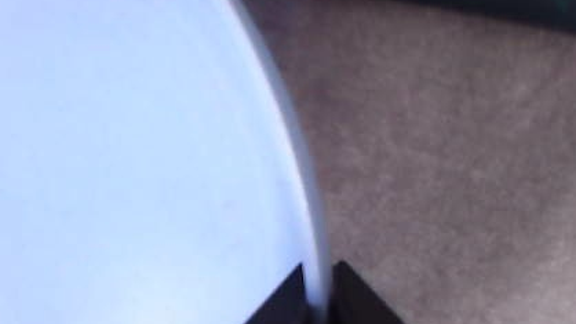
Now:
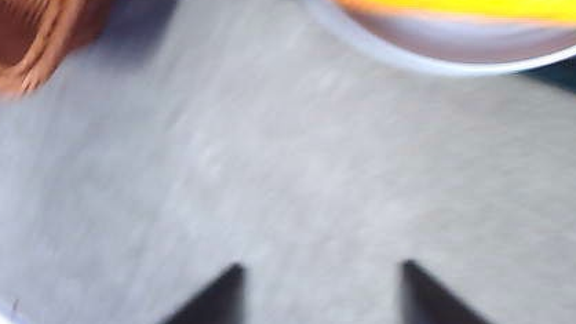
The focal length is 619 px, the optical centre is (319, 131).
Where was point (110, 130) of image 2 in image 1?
out of view
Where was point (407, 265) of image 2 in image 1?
on the gripper
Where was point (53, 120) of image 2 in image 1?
out of view
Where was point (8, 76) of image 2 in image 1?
out of view
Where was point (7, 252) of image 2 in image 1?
out of view
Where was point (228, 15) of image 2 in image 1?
out of view
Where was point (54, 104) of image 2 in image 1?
out of view
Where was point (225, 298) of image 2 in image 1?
on the gripper
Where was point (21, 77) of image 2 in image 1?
out of view
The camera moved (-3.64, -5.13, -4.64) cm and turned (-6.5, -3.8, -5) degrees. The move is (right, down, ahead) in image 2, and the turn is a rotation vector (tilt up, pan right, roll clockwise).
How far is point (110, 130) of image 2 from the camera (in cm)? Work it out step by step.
Match in image 1: out of view, so can't triangulate
Depth ~ 36.8 cm
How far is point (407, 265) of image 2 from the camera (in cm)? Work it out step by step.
Match in image 1: it moves with the camera, so can't triangulate
Depth ~ 12.3 cm
